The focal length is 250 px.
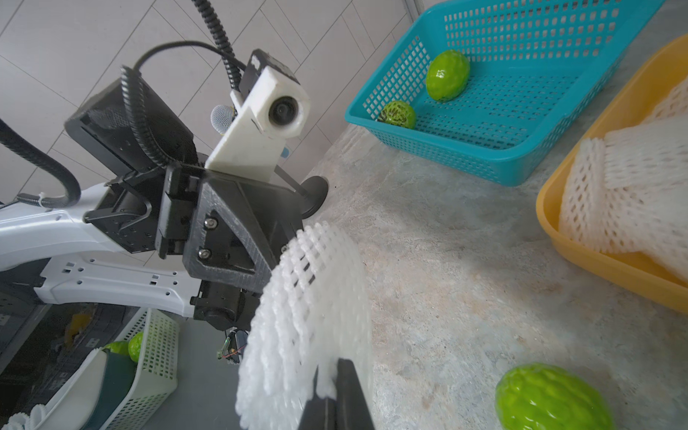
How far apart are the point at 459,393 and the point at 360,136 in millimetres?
529

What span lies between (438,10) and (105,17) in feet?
2.044

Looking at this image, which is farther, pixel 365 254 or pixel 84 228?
pixel 365 254

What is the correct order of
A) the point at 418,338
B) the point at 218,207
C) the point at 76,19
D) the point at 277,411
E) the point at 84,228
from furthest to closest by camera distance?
the point at 76,19 > the point at 418,338 > the point at 84,228 > the point at 218,207 > the point at 277,411

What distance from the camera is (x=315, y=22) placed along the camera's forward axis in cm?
62.6

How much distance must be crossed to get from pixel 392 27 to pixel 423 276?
0.654 metres

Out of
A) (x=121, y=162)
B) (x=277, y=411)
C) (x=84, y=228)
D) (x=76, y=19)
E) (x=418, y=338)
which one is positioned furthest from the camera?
(x=76, y=19)

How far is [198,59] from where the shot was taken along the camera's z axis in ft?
1.826

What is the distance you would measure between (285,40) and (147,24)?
0.906 ft

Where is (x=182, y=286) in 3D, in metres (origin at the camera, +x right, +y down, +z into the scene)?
(-0.279, 0.115, 0.413)

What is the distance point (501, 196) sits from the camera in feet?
1.172

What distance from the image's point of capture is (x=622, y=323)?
233mm

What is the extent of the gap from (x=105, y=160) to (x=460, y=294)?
15.04 inches

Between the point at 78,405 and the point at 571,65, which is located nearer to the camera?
the point at 571,65

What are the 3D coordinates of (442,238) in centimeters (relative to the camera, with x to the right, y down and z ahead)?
(14.7, 3.5, 37.6)

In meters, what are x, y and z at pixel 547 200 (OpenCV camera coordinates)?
(0.208, -0.014, 0.264)

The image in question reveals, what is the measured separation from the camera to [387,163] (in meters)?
0.533

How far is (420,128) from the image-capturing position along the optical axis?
52.2cm

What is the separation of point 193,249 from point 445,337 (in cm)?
29.7

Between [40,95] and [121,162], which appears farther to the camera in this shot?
[40,95]

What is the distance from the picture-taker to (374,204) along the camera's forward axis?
1.626 feet

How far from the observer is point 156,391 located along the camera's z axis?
1.741 feet

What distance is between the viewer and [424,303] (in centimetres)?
34.5
